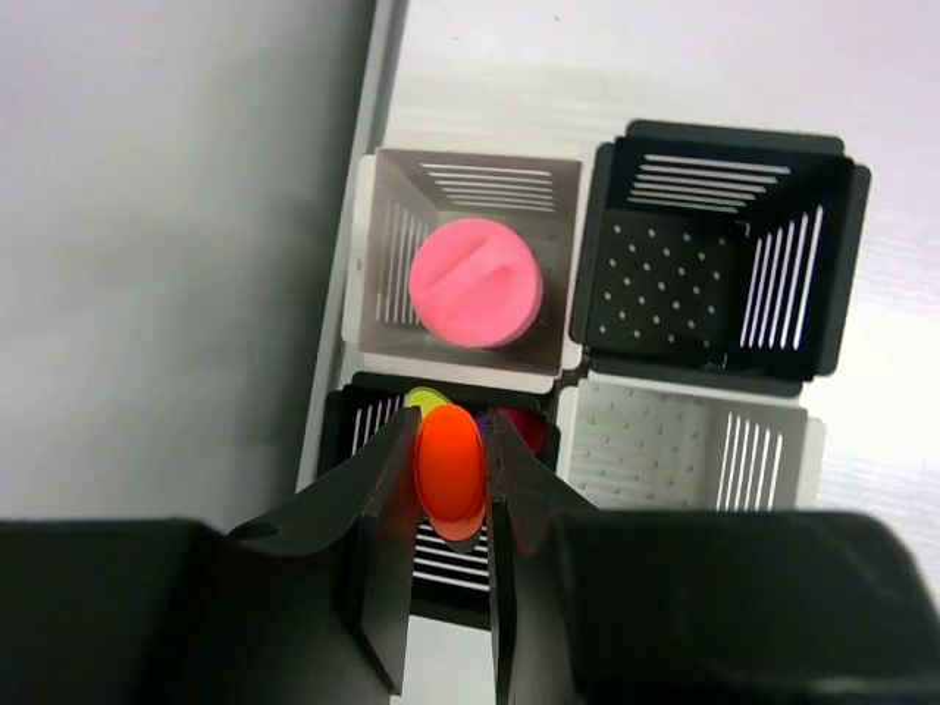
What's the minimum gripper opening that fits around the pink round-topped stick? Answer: 4.2 cm
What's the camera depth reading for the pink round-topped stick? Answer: 17.5 cm
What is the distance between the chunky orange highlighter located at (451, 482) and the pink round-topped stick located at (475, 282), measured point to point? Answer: 6.9 cm
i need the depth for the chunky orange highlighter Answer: 12.8 cm
